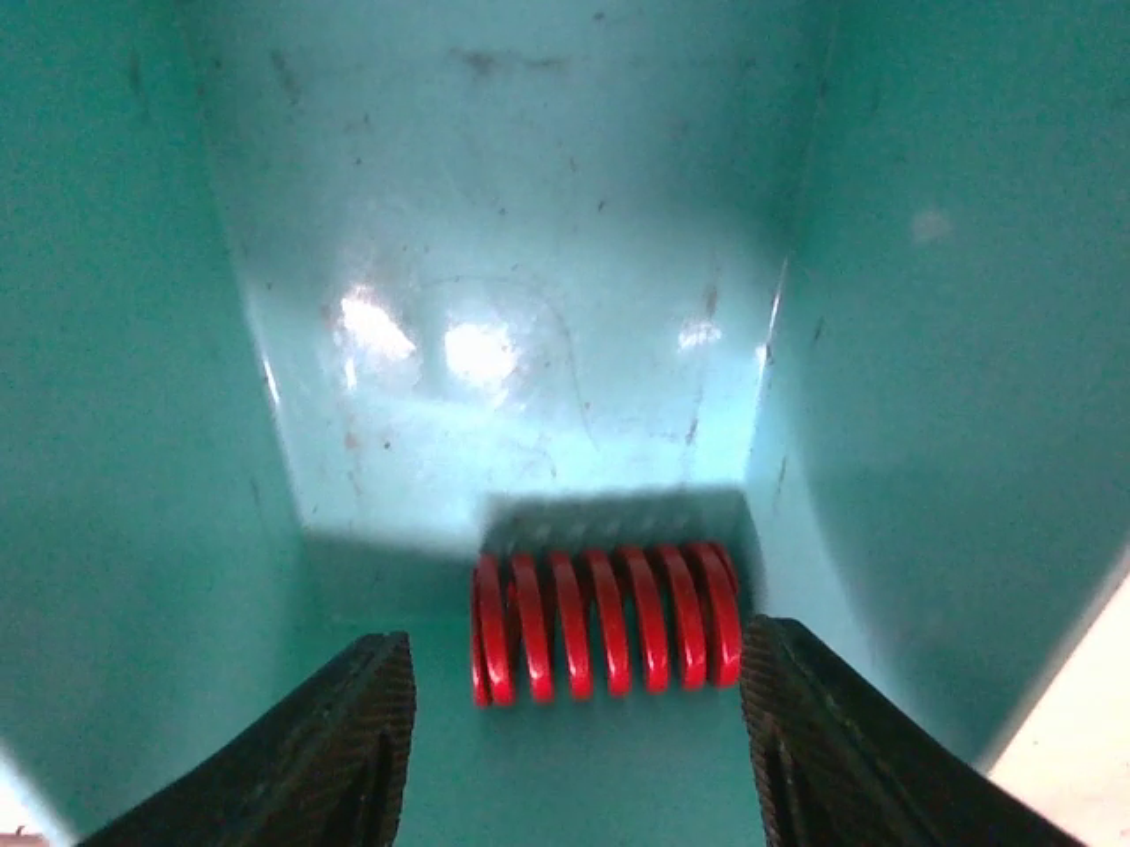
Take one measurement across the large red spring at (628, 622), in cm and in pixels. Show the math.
Physical size ≈ 5.4 cm
Endpoints: (472, 631), (736, 616)
Size in the image = √((736 − 472)² + (631 − 616)²) = 264 px
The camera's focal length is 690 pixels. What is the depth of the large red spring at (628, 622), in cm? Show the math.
Distance = focal length × physical size / size in the image = 690 × 5.4 / 264 = 14.1 cm
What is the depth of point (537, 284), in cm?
11.5
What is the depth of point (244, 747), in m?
0.061
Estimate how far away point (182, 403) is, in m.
0.095
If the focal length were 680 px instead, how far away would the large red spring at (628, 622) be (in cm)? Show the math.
Distance = focal length × physical size / size in the image = 680 × 5.4 / 264 = 13.9 cm
